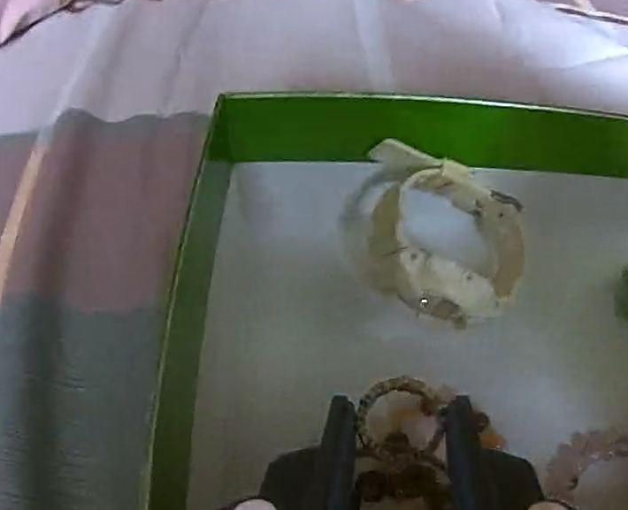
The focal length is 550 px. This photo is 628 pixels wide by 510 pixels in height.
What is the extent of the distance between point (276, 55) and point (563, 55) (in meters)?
0.191

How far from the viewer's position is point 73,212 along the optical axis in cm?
25.5

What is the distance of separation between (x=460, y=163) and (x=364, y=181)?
0.039 meters

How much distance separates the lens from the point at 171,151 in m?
0.278

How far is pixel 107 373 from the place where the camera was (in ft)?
0.682

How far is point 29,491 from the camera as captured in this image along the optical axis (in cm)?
17.3

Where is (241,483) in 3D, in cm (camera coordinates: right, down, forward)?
(-2.7, 8.0, 18.0)

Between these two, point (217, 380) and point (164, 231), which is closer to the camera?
point (217, 380)

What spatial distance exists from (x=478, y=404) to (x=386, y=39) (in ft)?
0.800

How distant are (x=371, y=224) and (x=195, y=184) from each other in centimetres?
7.3

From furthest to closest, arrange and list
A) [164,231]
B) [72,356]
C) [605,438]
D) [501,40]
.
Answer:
[501,40]
[164,231]
[72,356]
[605,438]

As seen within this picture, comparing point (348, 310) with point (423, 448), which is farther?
point (348, 310)

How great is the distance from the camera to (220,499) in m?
0.175

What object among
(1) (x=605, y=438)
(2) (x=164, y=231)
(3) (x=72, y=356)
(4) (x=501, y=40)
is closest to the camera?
(1) (x=605, y=438)

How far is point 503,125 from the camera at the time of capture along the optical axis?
0.628 feet

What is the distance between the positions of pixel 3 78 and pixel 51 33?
0.182 feet

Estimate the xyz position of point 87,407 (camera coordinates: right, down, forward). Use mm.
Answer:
(-93, 59, 199)

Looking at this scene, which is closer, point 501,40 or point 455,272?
point 455,272

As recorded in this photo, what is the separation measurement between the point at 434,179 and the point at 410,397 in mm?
83

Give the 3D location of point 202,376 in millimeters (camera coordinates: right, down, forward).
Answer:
(-43, 46, 202)

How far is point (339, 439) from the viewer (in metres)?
0.103

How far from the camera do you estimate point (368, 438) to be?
0.187 meters

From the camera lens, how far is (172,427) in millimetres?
137
